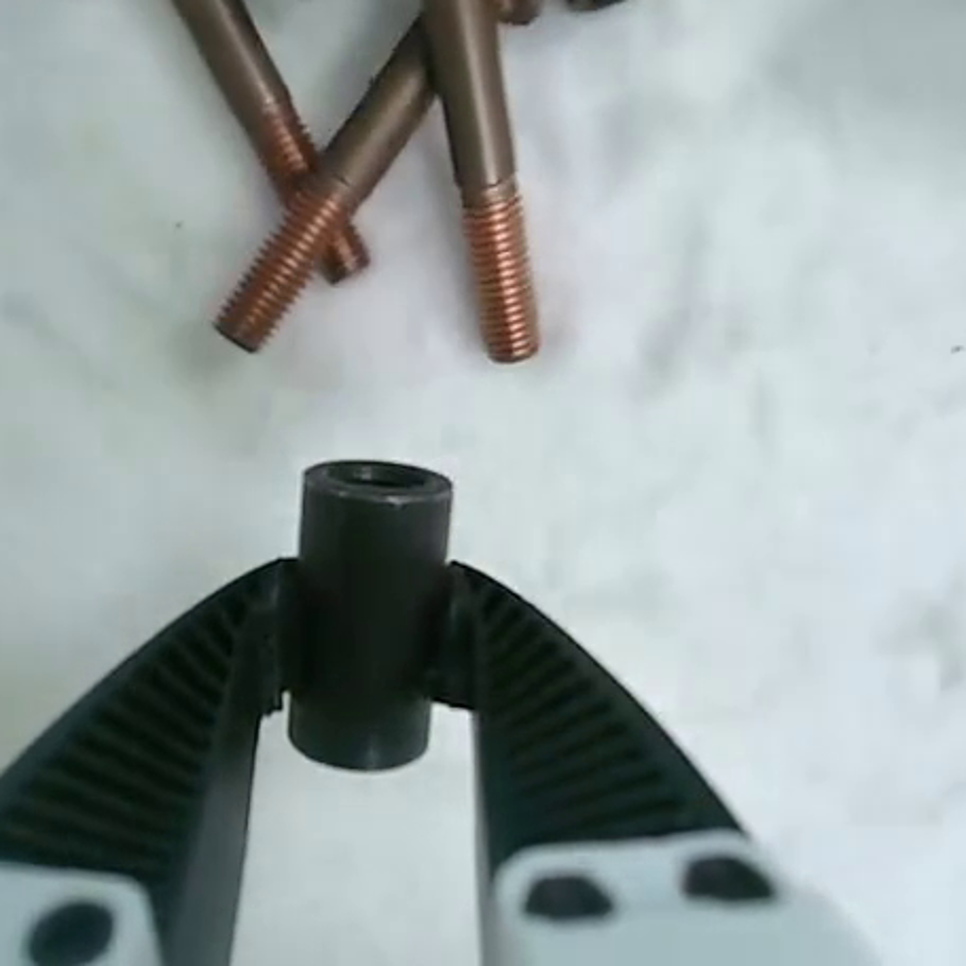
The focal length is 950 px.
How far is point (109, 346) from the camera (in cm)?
17.1
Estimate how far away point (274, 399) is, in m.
0.17
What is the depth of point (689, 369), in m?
0.16
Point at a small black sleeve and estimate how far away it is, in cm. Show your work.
Location: (373, 505)
Opposite edges: (361, 770), (378, 463)
Span in pixels = sqrt((378 - 361)^2 + (770 - 463)^2) = 307 px
Real span ≈ 4.1 cm
Distance = focal length * real span / span in pixels = 950 * 4.1 / 307 = 12.7 cm
